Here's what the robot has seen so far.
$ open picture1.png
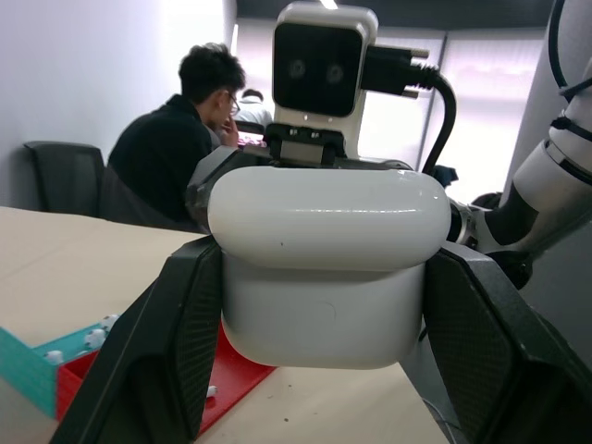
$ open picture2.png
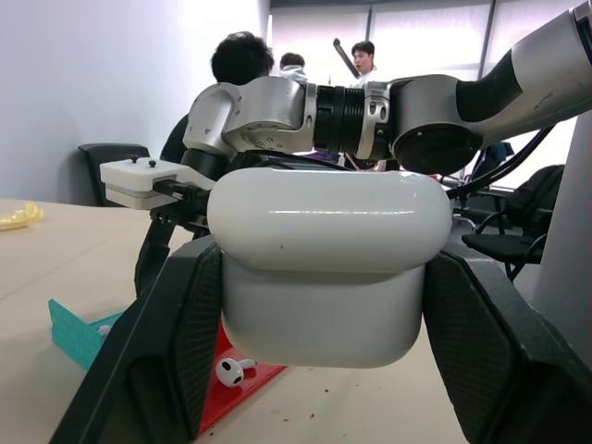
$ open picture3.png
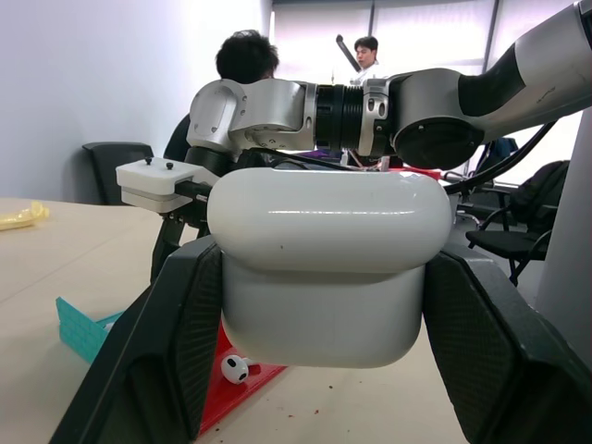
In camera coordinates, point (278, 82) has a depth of 12 inches.
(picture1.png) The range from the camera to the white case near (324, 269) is 3 inches.
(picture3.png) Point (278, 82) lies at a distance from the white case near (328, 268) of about 10 inches.
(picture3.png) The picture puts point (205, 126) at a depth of 12 inches.
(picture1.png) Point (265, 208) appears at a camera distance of 3 inches.
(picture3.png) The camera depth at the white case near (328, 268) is 3 inches.
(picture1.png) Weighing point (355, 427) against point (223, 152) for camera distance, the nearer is point (223, 152).
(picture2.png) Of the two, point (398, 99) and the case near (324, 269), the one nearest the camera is the case near (324, 269).
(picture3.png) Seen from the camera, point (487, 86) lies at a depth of 11 inches.
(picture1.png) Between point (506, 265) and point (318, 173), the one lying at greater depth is point (506, 265).
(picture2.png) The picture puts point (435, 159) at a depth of 12 inches.
